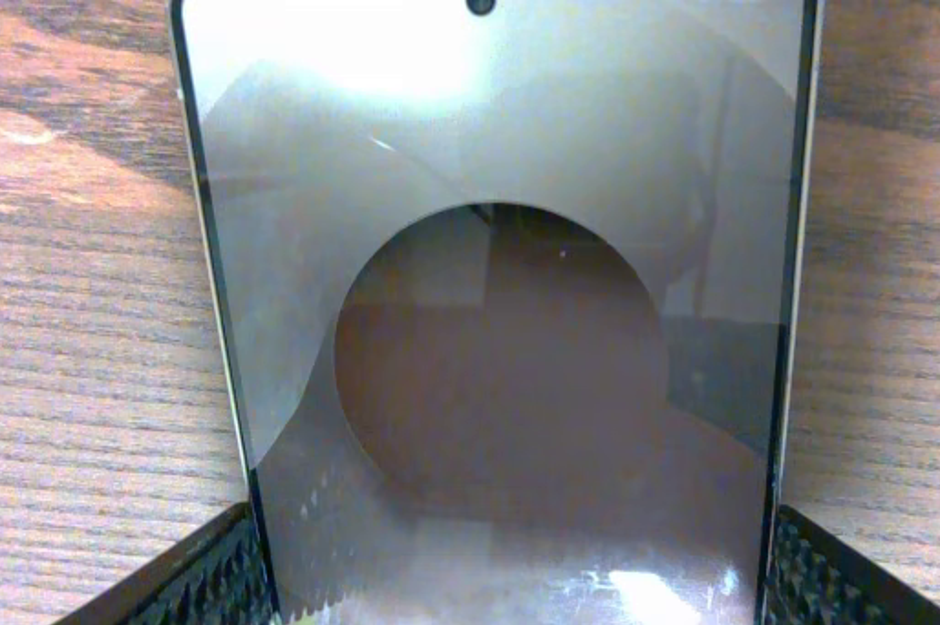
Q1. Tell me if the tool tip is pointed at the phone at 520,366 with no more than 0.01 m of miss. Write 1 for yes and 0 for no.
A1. 0

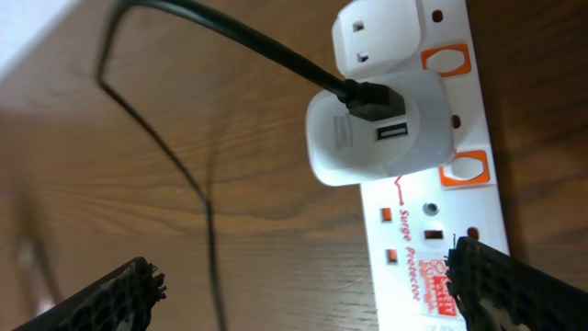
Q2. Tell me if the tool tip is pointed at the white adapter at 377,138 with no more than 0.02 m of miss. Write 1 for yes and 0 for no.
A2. 0

